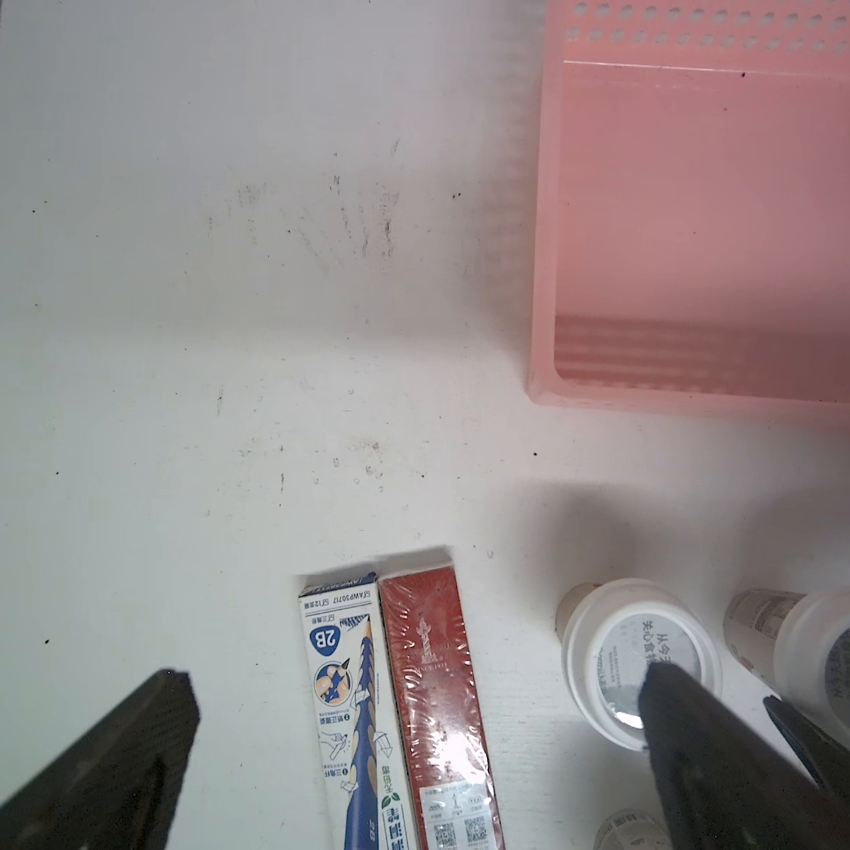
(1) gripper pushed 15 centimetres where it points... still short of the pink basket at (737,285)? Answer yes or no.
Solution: yes
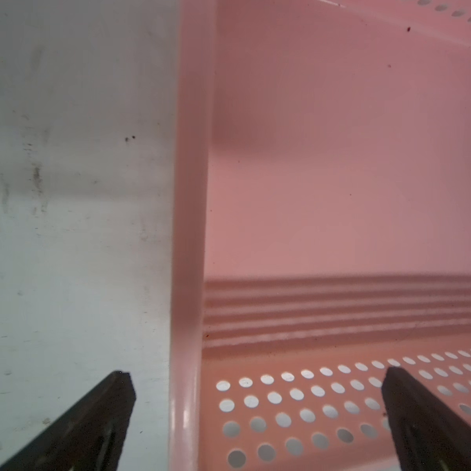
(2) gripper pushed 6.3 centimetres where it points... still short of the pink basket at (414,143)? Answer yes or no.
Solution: yes
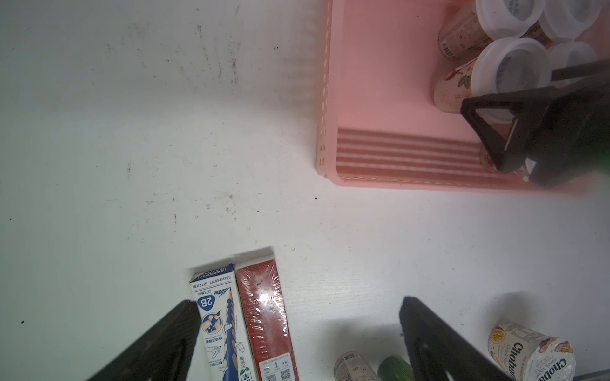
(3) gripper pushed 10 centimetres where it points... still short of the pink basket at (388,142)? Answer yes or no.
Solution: yes
